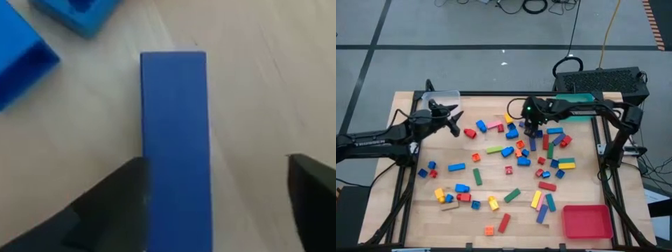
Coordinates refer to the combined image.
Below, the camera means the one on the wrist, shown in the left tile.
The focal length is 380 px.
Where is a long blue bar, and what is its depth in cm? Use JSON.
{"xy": [175, 146], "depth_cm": 13.4}
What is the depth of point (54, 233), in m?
0.06
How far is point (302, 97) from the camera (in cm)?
15.8
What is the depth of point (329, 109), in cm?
15.9
